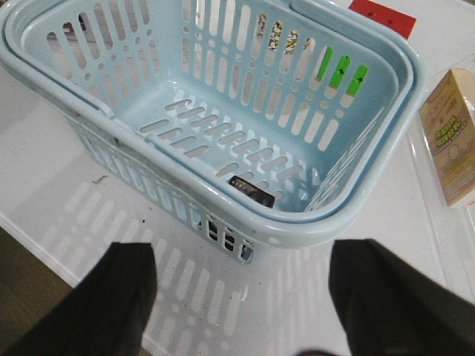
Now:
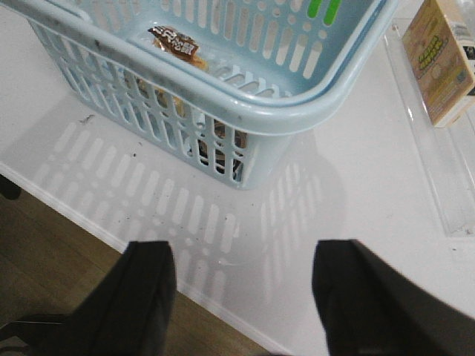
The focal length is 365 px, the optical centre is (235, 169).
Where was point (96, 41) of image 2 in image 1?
[115, 138]
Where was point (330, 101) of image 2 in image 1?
[348, 219]
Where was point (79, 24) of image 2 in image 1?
[99, 119]
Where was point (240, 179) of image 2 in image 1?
[248, 258]
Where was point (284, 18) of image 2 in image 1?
[302, 94]
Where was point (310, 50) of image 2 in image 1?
[326, 125]
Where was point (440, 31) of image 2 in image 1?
[459, 112]
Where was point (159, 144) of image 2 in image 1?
[169, 212]
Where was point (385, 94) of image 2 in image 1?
[400, 168]
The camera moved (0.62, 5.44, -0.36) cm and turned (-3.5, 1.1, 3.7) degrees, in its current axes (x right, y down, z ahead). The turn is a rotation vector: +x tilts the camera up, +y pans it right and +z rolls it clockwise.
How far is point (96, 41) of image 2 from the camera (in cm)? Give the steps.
Match in image 1: (115, 138)
Lens distortion: small
Without the rotation = (115, 138) rotated by (3.5, -1.1, -3.7) degrees = (104, 123)
Disparity in y = 123 − 41 = 82 px
Pixels from centre = 123 − 169 = -46 px
Depth = (focal length × move down − pixels from centre × move ahead) / disparity = (365 × 5.44 − (-46) × (-0.36)) / 82 = (1985.6 − 16.56) / 82 = 1969.04 / 82 = 24.0 cm
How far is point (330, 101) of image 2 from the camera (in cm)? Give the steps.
Match in image 1: (348, 219)
Lens distortion: small
Without the rotation = (348, 219) rotated by (3.5, -1.1, -3.7) degrees = (342, 189)
Disparity in y = 189 − 101 = 88 px
Pixels from centre = 189 − 169 = 20 px
Depth = (focal length × move down − pixels from centre × move ahead) / disparity = (365 × 5.44 − 20 × (-0.36)) / 88 = (1985.6 − (-7.2)) / 88 = 1992.8 / 88 = 22.6 cm
